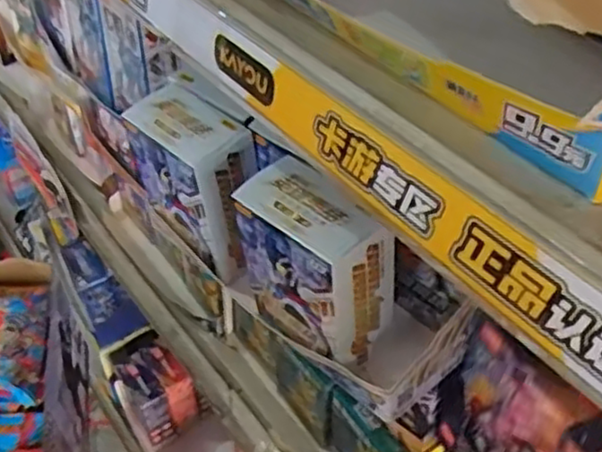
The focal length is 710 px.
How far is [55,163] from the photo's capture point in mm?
807

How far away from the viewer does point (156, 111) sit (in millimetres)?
401

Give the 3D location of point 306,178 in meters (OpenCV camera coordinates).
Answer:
(0.002, -0.023, 0.357)

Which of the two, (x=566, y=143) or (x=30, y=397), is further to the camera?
(x=30, y=397)

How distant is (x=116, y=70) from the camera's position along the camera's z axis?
504mm

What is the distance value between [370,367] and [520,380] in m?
0.081

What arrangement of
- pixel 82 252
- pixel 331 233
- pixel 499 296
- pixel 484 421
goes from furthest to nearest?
1. pixel 82 252
2. pixel 484 421
3. pixel 331 233
4. pixel 499 296

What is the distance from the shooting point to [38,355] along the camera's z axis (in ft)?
1.756

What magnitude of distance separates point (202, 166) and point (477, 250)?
0.596 ft

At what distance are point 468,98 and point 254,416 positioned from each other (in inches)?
16.20

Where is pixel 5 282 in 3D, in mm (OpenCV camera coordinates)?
(-257, 49, 597)

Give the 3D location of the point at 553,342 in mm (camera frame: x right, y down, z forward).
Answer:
(75, 35, 221)

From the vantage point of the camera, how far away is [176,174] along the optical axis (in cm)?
39.5

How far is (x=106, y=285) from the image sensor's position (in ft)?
2.657

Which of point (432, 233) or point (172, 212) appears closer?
point (432, 233)

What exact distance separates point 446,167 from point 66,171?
2.136ft

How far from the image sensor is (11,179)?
116.7 centimetres

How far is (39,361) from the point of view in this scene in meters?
0.534

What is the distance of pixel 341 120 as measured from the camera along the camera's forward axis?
0.884 feet

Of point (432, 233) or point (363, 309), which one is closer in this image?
point (432, 233)

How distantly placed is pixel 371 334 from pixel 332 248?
7.8cm

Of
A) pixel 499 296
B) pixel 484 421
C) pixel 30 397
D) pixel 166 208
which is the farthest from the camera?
pixel 30 397

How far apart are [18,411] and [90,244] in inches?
12.16
